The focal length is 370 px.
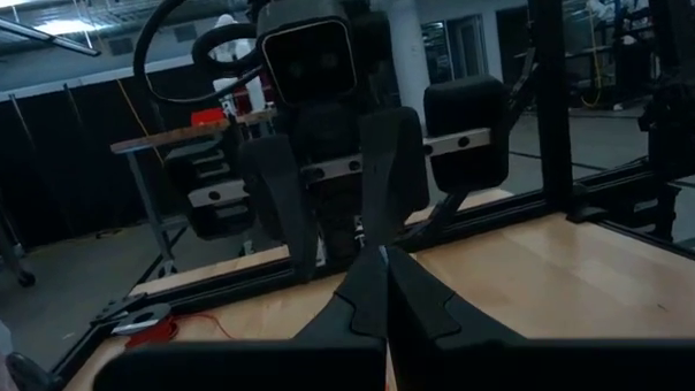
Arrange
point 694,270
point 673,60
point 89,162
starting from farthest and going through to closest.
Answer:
1. point 89,162
2. point 673,60
3. point 694,270

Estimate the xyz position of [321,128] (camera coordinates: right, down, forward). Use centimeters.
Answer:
(-1.4, -3.7, 20.6)

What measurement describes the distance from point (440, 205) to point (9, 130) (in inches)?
198.41

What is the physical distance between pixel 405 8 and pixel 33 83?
4.423 meters

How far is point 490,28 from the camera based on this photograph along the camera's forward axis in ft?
16.049

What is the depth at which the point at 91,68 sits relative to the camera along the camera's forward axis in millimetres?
4300

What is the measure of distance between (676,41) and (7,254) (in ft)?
14.246

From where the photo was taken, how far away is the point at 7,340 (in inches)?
44.85

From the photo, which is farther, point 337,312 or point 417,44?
point 417,44

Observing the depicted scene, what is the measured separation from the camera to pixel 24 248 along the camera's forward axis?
13.340 ft

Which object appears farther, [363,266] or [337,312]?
[363,266]

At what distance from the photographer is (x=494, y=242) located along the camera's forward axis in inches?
21.41

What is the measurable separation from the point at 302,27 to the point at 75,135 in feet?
15.895

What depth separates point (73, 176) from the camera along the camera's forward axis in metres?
4.066

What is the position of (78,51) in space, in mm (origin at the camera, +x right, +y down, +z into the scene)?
(-3012, -1619, 4201)

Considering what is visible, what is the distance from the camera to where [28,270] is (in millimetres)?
3519

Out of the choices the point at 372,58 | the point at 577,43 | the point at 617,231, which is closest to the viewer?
the point at 372,58

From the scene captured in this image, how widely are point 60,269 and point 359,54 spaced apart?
422.8 cm

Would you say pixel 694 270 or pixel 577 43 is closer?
pixel 694 270

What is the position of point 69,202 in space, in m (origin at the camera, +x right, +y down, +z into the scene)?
(-3.037, 0.082, 4.086)

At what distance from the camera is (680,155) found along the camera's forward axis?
0.624 meters

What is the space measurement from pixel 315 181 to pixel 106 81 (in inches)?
187.29

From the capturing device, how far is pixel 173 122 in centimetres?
410.2
